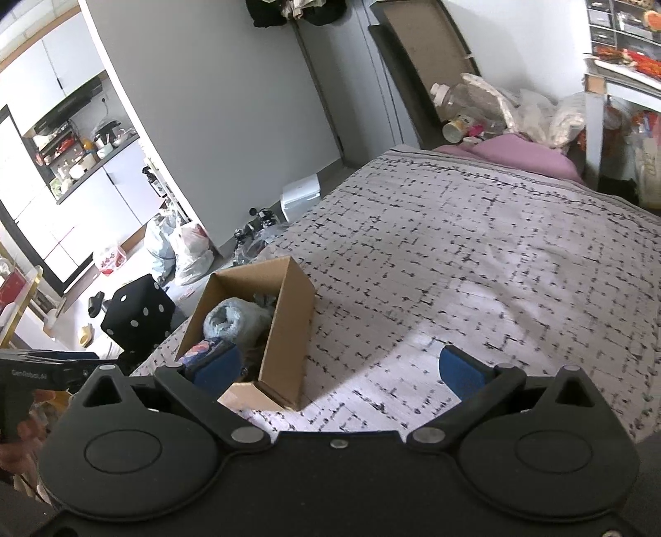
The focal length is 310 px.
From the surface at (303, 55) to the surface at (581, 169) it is 145 centimetres.
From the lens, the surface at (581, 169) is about 57 centimetres away.
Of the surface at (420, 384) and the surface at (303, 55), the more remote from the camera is the surface at (303, 55).
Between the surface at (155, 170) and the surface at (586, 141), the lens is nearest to the surface at (586, 141).
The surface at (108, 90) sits 178 centimetres from the camera.
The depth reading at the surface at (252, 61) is 121 centimetres.
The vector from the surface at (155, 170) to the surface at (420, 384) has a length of 162 centimetres.
